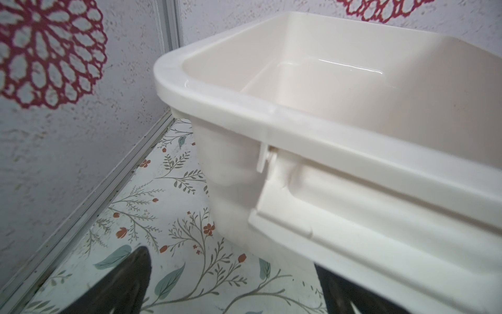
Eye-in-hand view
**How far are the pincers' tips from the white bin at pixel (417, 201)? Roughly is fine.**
8 cm

